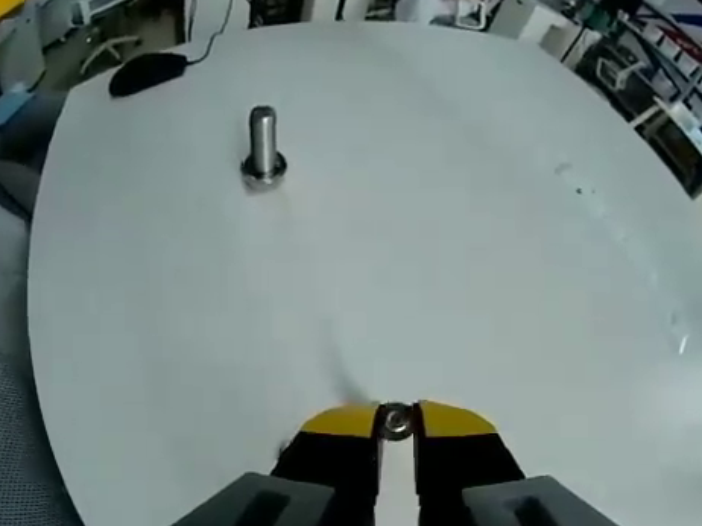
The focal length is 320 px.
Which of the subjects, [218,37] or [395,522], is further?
[218,37]

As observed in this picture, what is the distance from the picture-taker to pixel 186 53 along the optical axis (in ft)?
1.130

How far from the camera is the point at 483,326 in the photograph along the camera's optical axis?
21.2 centimetres

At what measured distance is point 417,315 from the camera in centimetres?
20.9

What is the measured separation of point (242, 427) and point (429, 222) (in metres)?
0.200

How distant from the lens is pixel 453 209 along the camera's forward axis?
262 millimetres

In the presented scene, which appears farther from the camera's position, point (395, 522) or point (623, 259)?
point (623, 259)

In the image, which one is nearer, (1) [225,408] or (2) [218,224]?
(1) [225,408]

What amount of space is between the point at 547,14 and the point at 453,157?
351.8 cm

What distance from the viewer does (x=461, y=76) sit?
412 mm

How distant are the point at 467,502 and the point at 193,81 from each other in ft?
1.407

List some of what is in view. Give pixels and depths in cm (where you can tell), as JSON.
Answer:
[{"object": "threaded stud", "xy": [262, 145], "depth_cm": 20.6}, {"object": "washer", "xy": [397, 421]}, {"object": "black mouse", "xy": [148, 72], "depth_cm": 29.2}, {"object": "white table", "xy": [486, 231], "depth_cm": 25.6}]

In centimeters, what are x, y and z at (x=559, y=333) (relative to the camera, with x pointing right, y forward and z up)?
(16.8, 21.7, -5.9)

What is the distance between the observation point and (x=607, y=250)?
280 millimetres

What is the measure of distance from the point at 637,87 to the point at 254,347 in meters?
5.715

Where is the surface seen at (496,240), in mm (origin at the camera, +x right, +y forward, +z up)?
(123, 253, 19)

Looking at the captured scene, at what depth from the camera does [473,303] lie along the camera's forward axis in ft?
0.721

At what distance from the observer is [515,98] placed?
419 mm
